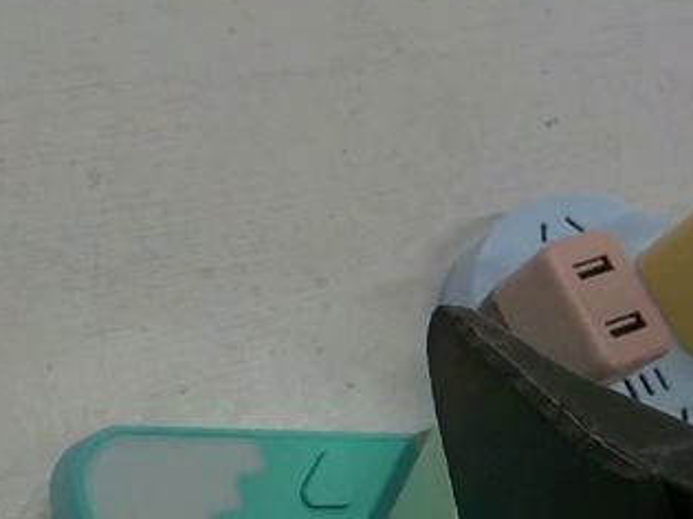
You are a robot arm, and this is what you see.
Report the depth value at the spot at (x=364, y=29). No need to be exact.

37 centimetres.

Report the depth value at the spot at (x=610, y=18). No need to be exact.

42 centimetres.

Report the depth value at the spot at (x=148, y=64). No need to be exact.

33 centimetres.

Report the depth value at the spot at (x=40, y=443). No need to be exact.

26 centimetres.

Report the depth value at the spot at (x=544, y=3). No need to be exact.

41 centimetres.

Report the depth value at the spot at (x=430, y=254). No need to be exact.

33 centimetres.

